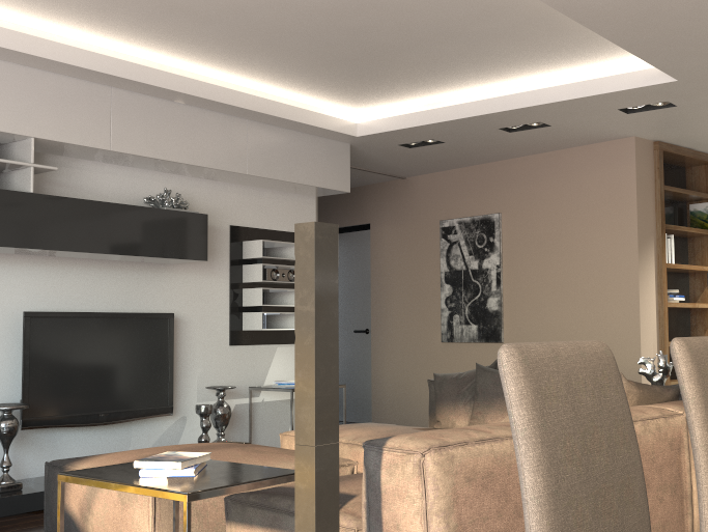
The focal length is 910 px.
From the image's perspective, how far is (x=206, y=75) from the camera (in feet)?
20.2

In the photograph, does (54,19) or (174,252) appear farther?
(174,252)

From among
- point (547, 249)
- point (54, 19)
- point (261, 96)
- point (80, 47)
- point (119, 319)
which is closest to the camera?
point (54, 19)

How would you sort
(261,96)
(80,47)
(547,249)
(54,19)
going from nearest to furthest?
(54,19) < (80,47) < (261,96) < (547,249)

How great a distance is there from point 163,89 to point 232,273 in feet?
5.35

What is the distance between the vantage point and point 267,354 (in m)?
7.16

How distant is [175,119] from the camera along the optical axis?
6.09 meters

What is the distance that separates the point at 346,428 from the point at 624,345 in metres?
2.89

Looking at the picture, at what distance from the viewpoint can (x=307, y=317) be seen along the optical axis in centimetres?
239

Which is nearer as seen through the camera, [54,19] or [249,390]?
[54,19]

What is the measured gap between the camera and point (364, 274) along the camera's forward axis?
9.64m

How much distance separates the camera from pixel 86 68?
5.35 metres

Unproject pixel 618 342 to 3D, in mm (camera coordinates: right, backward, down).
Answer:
(2112, -7191, 613)

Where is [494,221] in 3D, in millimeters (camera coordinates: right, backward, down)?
(1276, -8188, -403)

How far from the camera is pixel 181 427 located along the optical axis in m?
6.49

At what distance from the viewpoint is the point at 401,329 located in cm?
911

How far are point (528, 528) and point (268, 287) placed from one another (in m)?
5.98

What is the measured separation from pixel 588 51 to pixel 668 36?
905mm

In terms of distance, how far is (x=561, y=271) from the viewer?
301 inches

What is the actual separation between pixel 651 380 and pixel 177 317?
326cm

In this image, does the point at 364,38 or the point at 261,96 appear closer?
the point at 364,38

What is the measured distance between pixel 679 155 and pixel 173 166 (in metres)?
4.16

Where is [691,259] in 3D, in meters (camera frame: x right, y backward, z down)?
(3.03, -8.04, -0.06)
